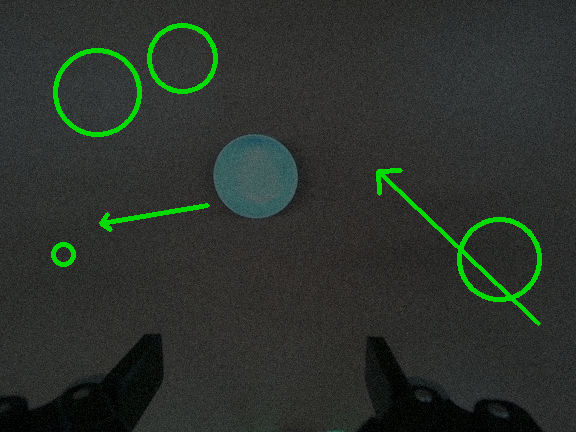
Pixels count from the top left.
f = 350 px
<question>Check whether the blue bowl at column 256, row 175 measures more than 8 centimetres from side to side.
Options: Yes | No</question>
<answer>Yes</answer>
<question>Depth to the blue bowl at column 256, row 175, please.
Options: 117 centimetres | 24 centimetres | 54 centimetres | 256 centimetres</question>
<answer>54 centimetres</answer>
